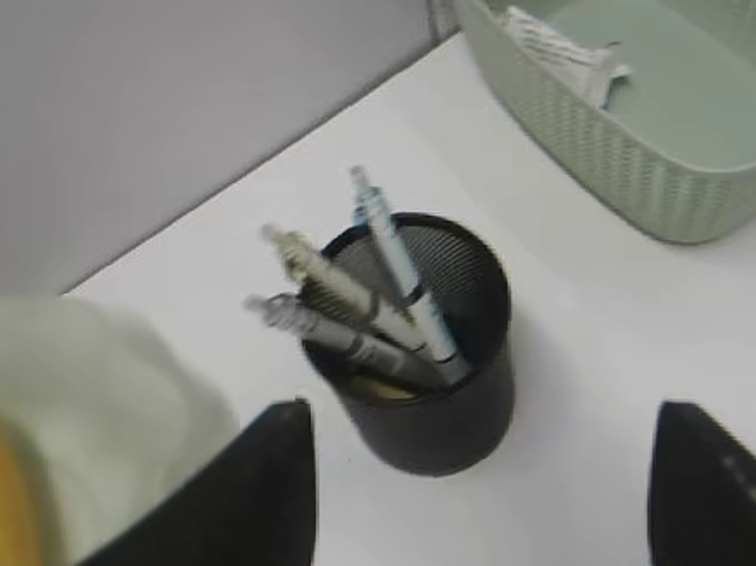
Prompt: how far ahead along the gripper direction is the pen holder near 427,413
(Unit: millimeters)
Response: 172 millimeters.

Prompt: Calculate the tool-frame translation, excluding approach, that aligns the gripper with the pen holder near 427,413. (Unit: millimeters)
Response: Left by 16 millimeters / down by 104 millimeters.

